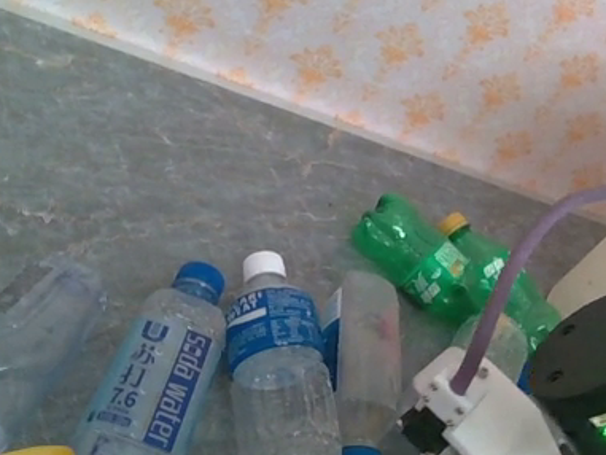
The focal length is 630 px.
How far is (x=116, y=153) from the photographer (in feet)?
1.711

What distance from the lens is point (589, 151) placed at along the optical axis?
2.644 ft

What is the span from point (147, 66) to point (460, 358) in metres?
0.447

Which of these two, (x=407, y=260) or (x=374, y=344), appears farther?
(x=407, y=260)

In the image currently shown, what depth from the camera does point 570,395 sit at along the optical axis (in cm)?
18.2

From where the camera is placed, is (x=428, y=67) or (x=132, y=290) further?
(x=428, y=67)

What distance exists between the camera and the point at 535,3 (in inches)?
25.24

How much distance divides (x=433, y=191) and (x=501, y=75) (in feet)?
0.518

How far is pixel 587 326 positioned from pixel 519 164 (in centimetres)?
64.7

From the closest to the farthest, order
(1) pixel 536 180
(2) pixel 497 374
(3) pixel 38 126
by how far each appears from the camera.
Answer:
(2) pixel 497 374 → (3) pixel 38 126 → (1) pixel 536 180

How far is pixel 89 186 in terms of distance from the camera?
0.488m

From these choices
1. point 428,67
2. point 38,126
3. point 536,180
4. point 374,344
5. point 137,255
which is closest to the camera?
point 374,344

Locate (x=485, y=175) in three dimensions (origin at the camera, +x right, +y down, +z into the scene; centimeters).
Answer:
(24.1, -6.8, 80.4)

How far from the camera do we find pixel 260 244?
52.9 cm

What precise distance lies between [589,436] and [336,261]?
381 mm

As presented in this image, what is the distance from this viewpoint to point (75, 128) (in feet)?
1.703

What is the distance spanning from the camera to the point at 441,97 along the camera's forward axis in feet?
2.375

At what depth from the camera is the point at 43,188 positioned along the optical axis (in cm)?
46.8

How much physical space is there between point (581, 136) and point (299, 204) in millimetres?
429

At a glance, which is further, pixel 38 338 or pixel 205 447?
pixel 205 447

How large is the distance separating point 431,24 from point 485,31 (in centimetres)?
6.2

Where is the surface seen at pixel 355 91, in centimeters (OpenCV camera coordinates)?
(6.1, -15.4, 71.0)

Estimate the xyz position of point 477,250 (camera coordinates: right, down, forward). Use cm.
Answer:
(16.7, 2.2, 58.3)
